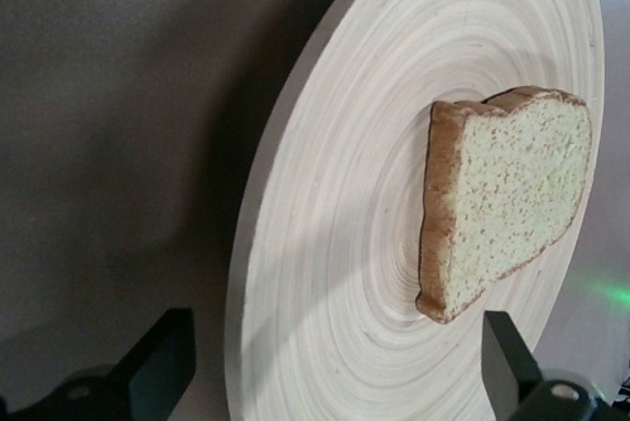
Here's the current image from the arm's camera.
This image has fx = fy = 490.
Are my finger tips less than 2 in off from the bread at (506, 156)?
no

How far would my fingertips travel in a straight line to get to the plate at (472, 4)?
roughly 6.0 in

